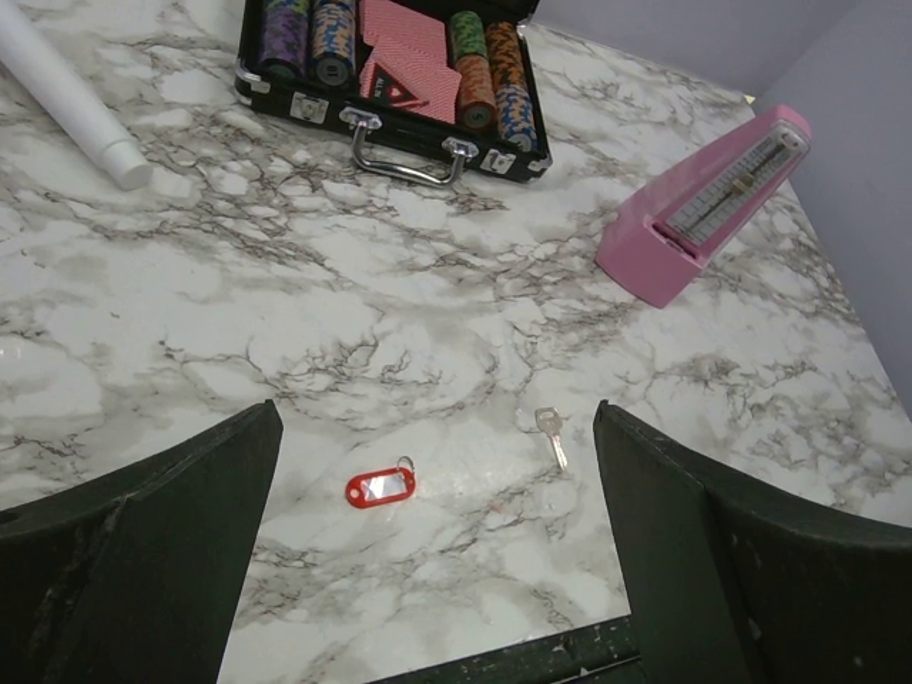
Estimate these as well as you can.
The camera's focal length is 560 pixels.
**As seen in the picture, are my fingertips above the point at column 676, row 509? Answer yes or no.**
Yes.

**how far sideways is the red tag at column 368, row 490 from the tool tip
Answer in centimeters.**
Maybe 5.5 cm to the left.

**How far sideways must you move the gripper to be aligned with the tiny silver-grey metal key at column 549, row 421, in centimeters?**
Best guess: 8.1 cm to the right.

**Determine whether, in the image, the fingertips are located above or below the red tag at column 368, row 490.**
In the image, the fingertips are above the red tag at column 368, row 490.

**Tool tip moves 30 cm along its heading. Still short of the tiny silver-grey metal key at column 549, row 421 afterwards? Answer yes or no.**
No

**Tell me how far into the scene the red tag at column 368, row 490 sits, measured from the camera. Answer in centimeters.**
Approximately 37.6 cm.

